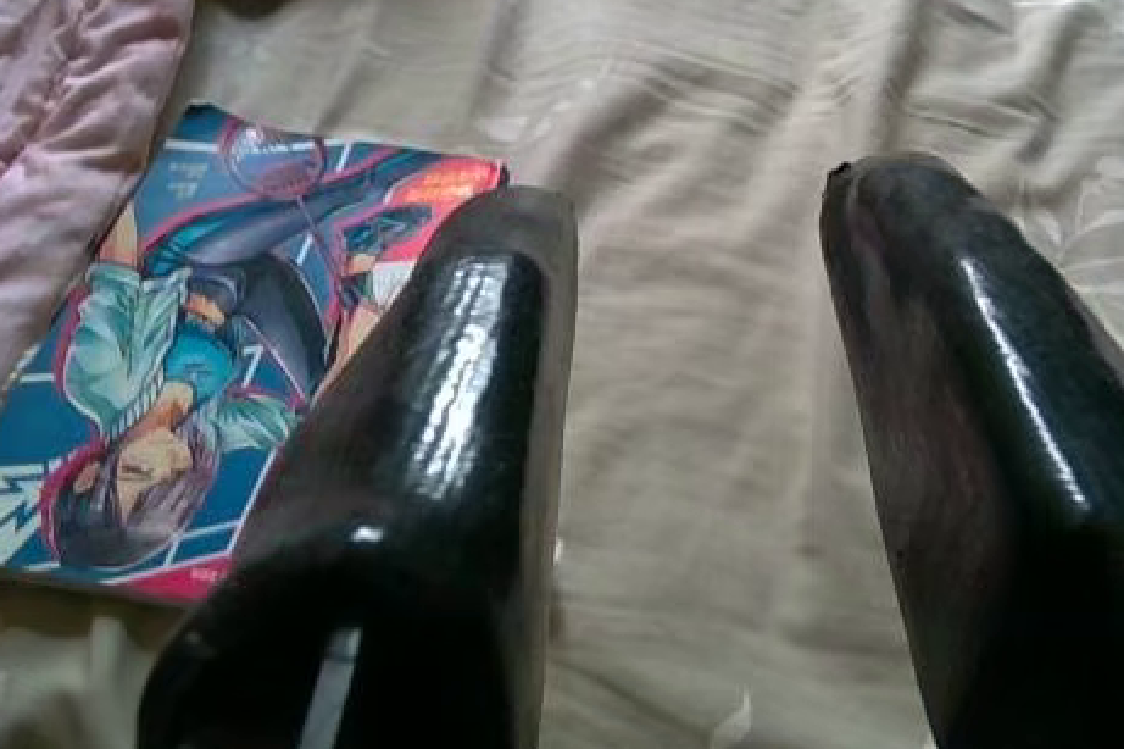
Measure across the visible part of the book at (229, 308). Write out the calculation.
Actual span ≈ 21.7 cm
Opposite edges: (37, 578), (348, 141)
Span in the image = sqrt((348 - 37)^2 + (578 - 141)^2) = 536 px
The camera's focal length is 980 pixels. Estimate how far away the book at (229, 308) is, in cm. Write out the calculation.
Distance = focal length * actual span / span in the image = 980 * 21.7 / 536 = 39.7 cm
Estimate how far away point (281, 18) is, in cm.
52.6
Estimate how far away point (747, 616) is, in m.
0.356
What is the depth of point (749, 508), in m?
0.382
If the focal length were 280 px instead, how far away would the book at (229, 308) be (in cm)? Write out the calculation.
Distance = focal length * actual span / span in the image = 280 * 21.7 / 536 = 11.3 cm
